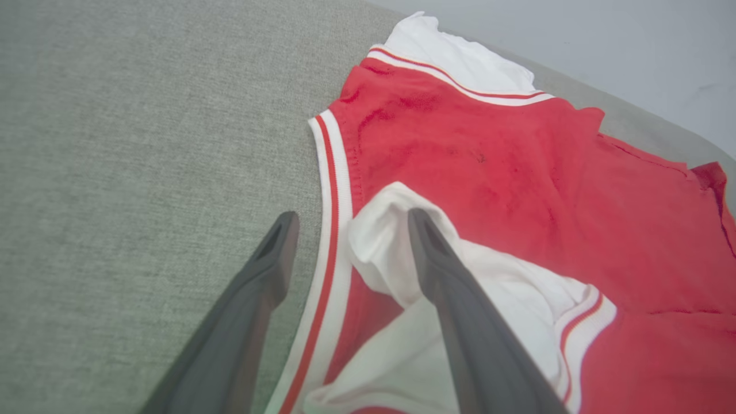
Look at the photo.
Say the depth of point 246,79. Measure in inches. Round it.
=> about 7 inches
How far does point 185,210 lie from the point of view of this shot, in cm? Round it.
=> about 12 centimetres
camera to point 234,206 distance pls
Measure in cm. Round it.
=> about 13 centimetres
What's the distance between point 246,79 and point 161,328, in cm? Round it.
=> about 14 centimetres
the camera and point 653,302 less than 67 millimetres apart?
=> nope
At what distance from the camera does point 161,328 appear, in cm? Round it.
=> about 10 centimetres
